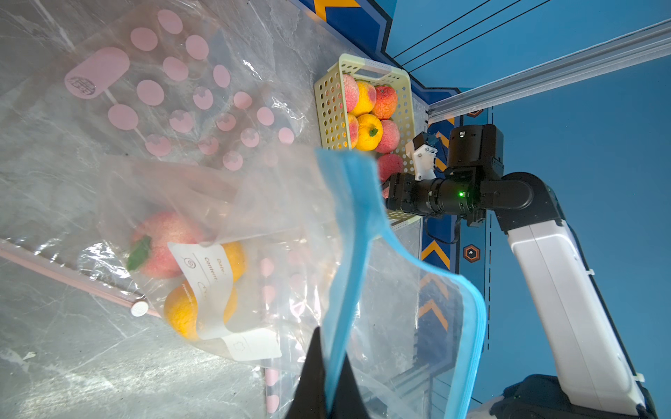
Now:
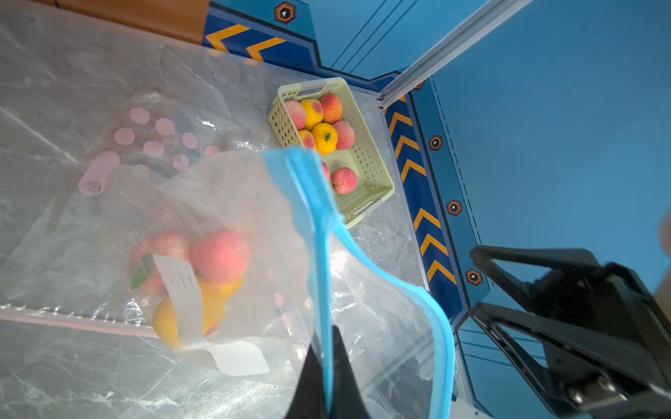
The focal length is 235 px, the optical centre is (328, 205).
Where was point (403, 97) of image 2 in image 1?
[452, 119]
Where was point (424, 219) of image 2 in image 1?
[433, 253]
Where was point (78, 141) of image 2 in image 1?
[82, 22]
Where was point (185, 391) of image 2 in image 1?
[128, 375]
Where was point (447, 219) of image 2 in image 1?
[459, 262]
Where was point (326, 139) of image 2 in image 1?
[371, 134]
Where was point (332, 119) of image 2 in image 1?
[382, 115]
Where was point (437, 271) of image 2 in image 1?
[430, 311]
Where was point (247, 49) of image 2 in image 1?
[315, 1]
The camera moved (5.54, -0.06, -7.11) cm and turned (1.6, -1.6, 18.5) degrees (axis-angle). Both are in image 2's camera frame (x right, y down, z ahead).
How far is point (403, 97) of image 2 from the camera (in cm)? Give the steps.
In image 1: (452, 119)
Lens distortion: small, but non-square pixels can throw off triangulation
Depth ≈ 81.3 cm
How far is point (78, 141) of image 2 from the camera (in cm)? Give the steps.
In image 1: (82, 22)
Lens distortion: small, but non-square pixels can throw off triangulation
Depth ≈ 33.2 cm
